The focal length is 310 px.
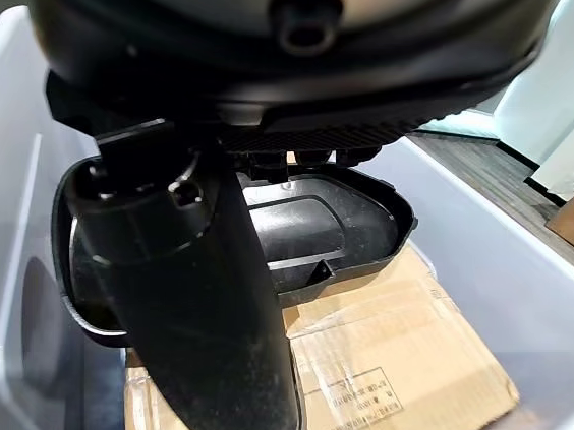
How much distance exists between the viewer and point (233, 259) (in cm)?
6.6

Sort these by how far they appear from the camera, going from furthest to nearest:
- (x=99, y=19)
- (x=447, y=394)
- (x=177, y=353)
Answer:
(x=447, y=394), (x=177, y=353), (x=99, y=19)

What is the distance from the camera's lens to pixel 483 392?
0.757 ft

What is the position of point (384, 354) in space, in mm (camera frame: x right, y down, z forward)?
(76, 108, 238)

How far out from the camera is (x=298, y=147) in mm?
72

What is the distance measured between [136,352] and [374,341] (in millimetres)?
215

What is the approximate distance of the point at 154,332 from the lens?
2.60 inches

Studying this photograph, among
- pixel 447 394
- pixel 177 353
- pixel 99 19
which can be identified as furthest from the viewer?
pixel 447 394

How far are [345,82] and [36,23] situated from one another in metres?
0.049

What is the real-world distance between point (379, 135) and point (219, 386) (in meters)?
0.074

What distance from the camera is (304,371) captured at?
216 mm

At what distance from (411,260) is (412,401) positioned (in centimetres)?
13.0

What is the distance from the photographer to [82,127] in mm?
61

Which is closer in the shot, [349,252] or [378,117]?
[378,117]

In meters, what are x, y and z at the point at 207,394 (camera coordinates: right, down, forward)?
(-0.021, 0.047, 0.079)

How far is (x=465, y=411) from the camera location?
219 mm

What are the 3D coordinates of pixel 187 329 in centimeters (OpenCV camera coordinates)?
(-2.2, 2.5, 6.7)

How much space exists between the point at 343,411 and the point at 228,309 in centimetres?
18.2

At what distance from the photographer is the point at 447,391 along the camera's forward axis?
0.227 metres

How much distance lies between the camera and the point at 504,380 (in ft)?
0.787

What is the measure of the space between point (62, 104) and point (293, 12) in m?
0.046

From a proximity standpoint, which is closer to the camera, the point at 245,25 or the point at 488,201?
the point at 245,25
